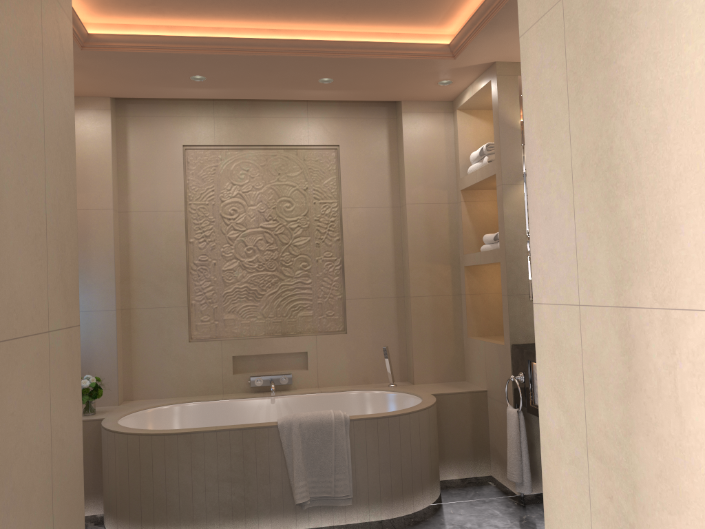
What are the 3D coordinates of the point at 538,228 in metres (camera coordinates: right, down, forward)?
(0.43, -0.08, 1.40)

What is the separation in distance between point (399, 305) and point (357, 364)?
51 centimetres

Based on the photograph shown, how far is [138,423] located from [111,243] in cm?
113

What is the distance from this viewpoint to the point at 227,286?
4.15 metres

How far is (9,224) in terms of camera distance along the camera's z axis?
2.96 feet

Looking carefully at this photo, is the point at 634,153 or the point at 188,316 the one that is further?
the point at 188,316

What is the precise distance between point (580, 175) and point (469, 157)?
3081mm

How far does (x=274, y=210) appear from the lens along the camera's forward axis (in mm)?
4234

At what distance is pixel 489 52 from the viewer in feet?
11.2

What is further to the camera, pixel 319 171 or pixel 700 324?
pixel 319 171

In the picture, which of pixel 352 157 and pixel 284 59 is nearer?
pixel 284 59

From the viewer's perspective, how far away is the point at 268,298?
4200mm

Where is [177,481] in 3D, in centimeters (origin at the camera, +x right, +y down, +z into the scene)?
(-86, 107, 301)

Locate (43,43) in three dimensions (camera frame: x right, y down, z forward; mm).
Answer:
(-551, -395, 1089)

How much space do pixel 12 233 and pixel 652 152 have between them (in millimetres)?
1013

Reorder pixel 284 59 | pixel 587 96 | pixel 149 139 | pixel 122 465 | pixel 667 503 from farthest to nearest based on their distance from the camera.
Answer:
pixel 149 139
pixel 284 59
pixel 122 465
pixel 587 96
pixel 667 503

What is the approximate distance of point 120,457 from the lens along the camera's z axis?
309 centimetres

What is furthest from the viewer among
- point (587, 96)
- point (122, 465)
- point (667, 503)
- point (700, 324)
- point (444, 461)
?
point (444, 461)

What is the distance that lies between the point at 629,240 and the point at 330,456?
235cm

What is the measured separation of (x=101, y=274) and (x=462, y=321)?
2.40 m

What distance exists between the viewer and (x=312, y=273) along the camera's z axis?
14.0 ft

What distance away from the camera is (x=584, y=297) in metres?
1.22

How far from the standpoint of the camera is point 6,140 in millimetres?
901
